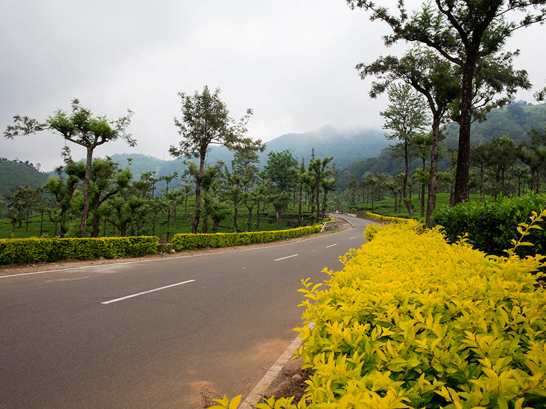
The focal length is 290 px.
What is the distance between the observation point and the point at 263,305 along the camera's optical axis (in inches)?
265

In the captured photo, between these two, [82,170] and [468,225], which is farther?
[82,170]

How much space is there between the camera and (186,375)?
3.89m

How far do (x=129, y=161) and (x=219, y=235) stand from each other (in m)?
19.8

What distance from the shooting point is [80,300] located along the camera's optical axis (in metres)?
6.61

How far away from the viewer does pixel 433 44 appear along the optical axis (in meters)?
14.0

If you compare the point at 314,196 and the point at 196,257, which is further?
the point at 314,196

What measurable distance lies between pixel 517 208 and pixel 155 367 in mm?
6290

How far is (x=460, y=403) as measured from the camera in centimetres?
118

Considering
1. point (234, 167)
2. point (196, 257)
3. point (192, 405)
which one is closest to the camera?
point (192, 405)

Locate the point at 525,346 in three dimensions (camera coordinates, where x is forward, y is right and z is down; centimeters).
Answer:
(160, 142, 80)

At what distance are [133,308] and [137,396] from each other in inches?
122

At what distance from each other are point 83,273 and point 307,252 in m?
10.9

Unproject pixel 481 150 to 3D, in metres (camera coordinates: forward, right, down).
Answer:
(49.48, 36.16, -9.42)

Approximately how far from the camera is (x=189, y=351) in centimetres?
450

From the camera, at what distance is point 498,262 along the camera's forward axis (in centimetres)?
282

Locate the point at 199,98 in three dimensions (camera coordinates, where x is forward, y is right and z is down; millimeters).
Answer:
(26718, -6594, -9525)

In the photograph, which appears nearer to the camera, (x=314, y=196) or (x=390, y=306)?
(x=390, y=306)

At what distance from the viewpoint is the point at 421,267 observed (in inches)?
119

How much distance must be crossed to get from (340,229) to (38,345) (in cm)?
4099

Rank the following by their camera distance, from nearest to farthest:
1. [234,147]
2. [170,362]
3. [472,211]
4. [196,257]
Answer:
[170,362], [472,211], [196,257], [234,147]

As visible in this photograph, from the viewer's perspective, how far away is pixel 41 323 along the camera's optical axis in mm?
5281

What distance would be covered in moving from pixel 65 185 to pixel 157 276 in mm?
29941
